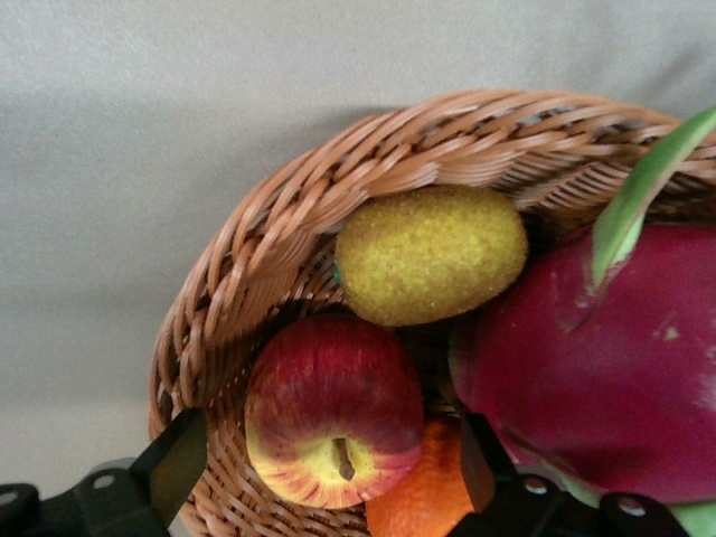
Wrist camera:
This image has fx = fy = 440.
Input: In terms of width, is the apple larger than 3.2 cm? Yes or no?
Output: yes
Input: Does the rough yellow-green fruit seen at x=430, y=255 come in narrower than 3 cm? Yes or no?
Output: no
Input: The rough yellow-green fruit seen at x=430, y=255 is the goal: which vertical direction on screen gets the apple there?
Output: up
